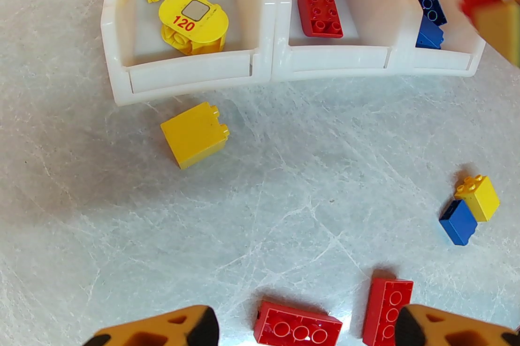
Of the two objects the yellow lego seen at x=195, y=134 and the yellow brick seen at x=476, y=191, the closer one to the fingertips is the yellow lego.
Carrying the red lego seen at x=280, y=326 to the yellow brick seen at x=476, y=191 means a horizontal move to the right in the frame.
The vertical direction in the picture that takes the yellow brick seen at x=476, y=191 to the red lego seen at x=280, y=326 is down.
